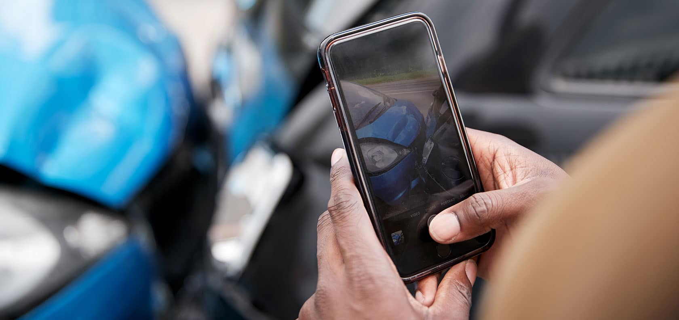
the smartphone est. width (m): 0.064
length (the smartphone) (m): 0.140
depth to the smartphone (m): 0.309
